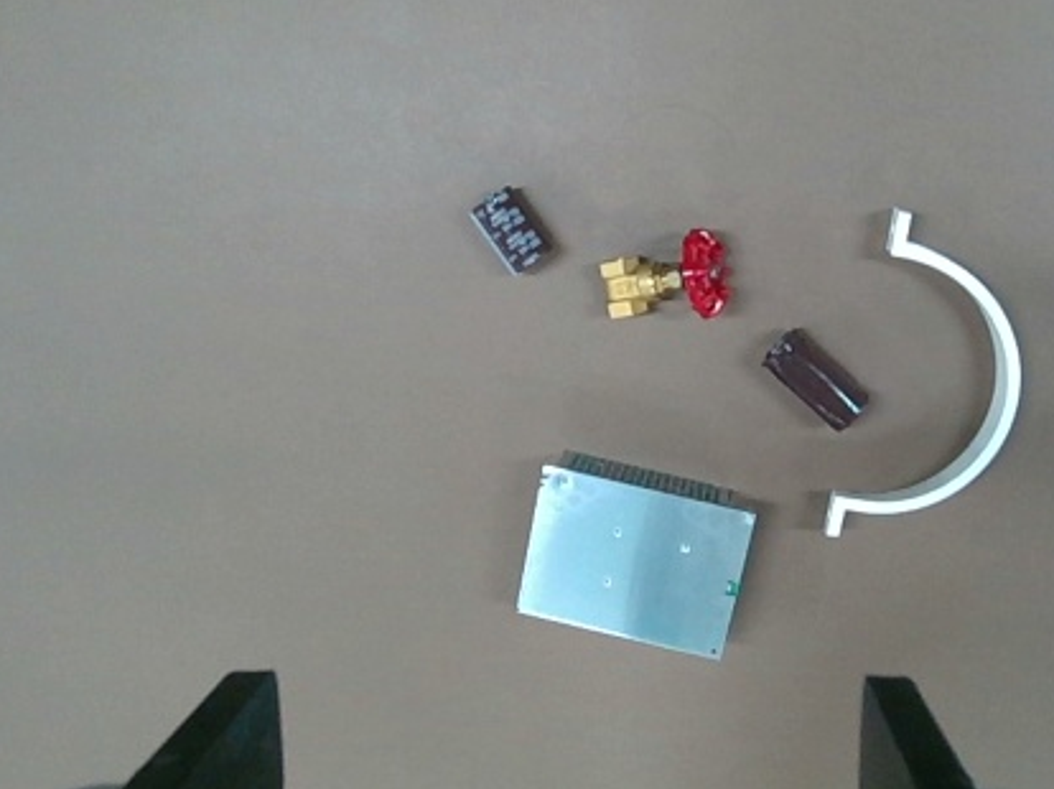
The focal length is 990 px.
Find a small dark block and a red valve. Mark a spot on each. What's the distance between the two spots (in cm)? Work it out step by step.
Small dark block: at (795, 360), depth ~ 57.7 cm
Red valve: at (701, 250), depth ~ 55.6 cm
Gap in the image plane ~ 8.3 cm
Depth gap = 57.7 - 55.6 = 2.1 cm
Distance = sqrt(gap in the image plane**2 + depth gap**2) = sqrt(8.3**2 + 2.1**2) = 8.6 cm
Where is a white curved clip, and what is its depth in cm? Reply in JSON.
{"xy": [983, 449], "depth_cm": 57.6}
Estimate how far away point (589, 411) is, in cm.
62.1
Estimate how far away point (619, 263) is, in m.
0.579
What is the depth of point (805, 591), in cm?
62.8
